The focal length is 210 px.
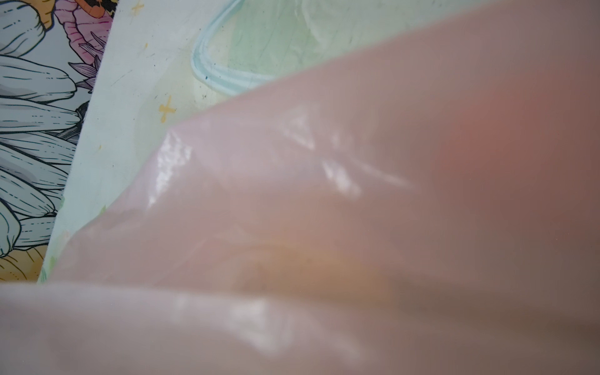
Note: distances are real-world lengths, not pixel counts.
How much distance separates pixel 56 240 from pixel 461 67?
1.390 ft

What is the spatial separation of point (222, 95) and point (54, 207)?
351 millimetres

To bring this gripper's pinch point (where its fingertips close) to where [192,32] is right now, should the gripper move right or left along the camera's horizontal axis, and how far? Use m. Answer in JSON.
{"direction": "left", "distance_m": 0.089}

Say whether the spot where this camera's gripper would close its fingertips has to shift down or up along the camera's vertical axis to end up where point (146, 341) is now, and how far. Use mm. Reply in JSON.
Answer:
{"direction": "down", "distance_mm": 30}

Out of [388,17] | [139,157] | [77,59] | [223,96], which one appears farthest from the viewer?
[77,59]

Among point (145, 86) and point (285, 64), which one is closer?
point (285, 64)

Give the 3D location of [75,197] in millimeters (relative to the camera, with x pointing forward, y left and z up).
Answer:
(251, 261, 2)

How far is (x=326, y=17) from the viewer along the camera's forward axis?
0.433 feet

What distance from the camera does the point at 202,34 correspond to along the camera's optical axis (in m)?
0.180

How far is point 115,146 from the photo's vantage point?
223 mm

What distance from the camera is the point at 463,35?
0.100 meters

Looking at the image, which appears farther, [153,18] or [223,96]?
[153,18]

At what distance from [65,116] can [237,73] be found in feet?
1.011

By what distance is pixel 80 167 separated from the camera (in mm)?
251

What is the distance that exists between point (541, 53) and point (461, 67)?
27 mm

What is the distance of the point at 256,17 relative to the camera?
15.6 cm

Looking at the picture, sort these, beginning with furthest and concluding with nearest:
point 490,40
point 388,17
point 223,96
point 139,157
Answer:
point 139,157, point 223,96, point 388,17, point 490,40

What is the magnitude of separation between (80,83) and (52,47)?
4.1cm

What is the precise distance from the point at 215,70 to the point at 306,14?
80mm

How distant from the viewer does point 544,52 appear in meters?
0.088

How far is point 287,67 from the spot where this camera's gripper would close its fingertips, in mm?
141

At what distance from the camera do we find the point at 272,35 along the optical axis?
148mm

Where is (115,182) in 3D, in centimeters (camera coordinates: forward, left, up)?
(21.6, 18.4, 1.6)

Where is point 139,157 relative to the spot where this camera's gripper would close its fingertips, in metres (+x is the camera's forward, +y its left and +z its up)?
(0.108, 0.147, 0.088)

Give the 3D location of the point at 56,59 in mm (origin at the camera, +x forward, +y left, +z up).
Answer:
(272, 305, 169)

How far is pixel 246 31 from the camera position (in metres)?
0.160

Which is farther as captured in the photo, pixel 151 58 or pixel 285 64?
pixel 151 58
